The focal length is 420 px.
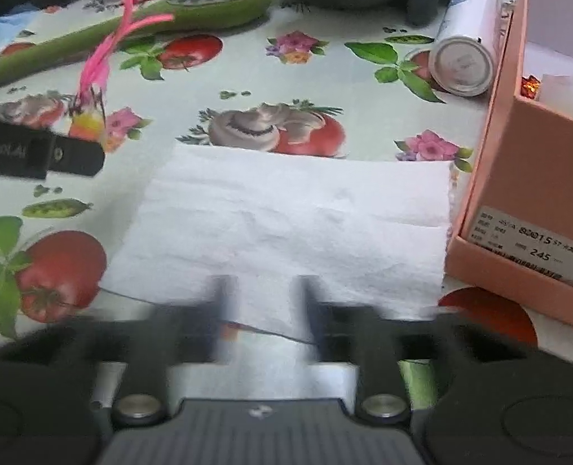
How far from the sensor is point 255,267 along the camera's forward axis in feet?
0.783

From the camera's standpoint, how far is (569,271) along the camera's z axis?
17.6 centimetres

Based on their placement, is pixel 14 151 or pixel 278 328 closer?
pixel 14 151

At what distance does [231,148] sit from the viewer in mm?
296

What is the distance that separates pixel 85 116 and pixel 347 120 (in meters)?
0.193

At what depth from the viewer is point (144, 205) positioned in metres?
0.269

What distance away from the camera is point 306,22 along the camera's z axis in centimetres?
40.2

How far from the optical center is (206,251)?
0.246 metres

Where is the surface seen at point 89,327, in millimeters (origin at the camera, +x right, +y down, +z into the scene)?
(-41, 21, 80)

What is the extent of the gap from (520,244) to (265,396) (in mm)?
144

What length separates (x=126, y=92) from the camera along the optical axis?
0.349m

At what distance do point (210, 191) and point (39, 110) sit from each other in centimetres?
21.7

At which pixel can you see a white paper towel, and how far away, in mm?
(289,220), 258 mm

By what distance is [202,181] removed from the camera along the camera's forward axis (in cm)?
28.0

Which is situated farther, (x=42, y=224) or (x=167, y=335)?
(x=42, y=224)

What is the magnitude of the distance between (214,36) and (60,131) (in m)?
0.185

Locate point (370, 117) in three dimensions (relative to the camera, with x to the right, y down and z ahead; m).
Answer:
(0.066, -0.088, 0.313)

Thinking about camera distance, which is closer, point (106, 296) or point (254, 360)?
point (254, 360)
